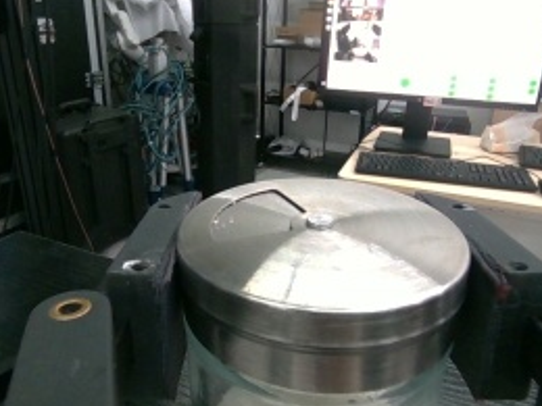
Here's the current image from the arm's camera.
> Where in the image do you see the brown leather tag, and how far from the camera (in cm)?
I can't tell, because I don't see any brown leather tag.
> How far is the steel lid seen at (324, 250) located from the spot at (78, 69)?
236 cm.
